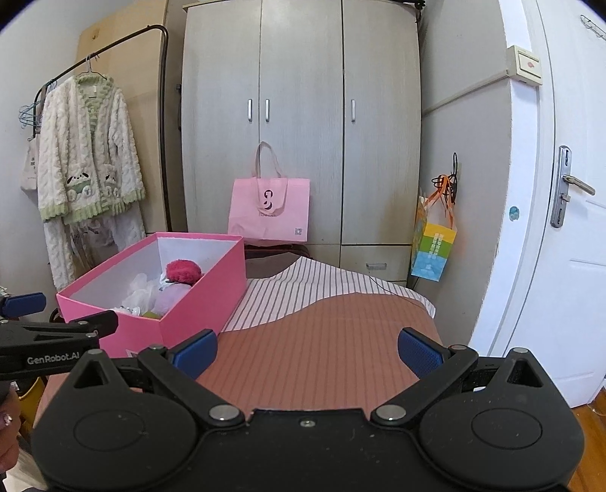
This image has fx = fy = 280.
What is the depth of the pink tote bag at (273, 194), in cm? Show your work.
Actual size ≈ 30.8 cm
Opposite edges: (232, 192), (309, 196)
Size in the image = sqrt((309 - 232)^2 + (196 - 192)^2) = 77 px
Depth = focal length * actual size / size in the image = 280 * 30.8 / 77 = 112.0 cm
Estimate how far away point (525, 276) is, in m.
0.596
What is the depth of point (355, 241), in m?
1.262
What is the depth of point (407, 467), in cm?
4.0
